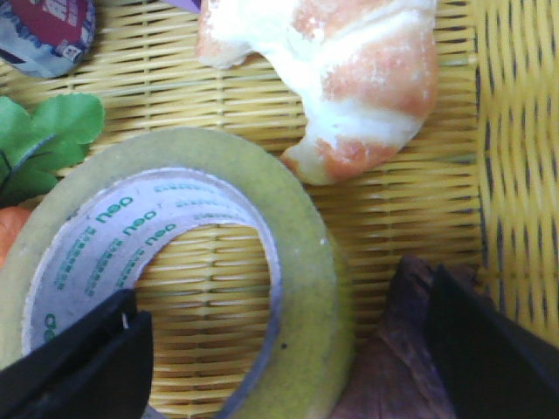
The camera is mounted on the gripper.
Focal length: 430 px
jaw tip to the tape near (165,279) distance: 87 mm
TCP to the croissant near (332,70) along tool axis: 61 mm
the croissant near (332,70) offset from gripper (L/R): right 16 mm
